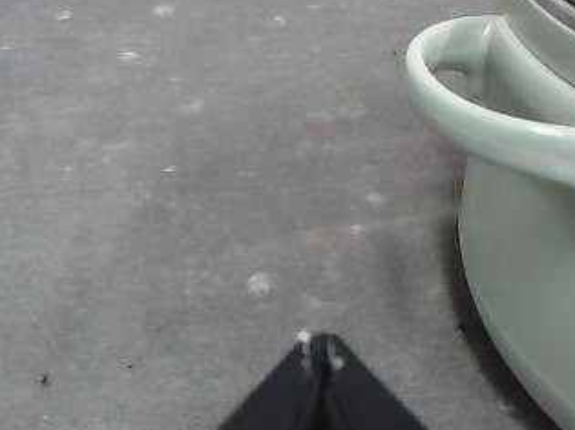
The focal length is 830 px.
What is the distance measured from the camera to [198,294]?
32.5 cm

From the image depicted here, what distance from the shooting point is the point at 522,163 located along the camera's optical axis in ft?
0.587

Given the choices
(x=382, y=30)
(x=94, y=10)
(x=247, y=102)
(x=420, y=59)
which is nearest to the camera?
(x=420, y=59)

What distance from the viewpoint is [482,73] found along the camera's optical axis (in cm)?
23.1

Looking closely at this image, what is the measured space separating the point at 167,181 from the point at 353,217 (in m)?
0.092

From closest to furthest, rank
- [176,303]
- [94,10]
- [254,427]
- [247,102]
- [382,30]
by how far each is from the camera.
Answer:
1. [254,427]
2. [176,303]
3. [247,102]
4. [382,30]
5. [94,10]

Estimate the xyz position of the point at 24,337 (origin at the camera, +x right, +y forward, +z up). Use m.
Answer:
(-0.096, 0.310, -0.045)

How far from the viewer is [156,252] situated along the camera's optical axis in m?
0.348

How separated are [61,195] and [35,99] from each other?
101 millimetres

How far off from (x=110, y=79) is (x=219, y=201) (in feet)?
0.478

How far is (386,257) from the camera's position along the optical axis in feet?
1.112

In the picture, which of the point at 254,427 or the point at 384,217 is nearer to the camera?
the point at 254,427

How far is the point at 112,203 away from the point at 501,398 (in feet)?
0.634

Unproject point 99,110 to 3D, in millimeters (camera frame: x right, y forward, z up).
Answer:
(-101, 450, 57)

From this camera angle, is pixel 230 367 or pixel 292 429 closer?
pixel 292 429

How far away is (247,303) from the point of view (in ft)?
1.051

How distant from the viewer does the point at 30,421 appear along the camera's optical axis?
27.7 cm

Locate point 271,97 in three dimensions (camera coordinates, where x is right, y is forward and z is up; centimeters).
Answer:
(-0.9, 45.6, 6.5)

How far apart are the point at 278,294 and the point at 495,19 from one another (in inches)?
5.62

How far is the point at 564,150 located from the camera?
0.175m

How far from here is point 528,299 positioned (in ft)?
0.765

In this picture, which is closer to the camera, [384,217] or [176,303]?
[176,303]

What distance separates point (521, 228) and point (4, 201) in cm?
24.7
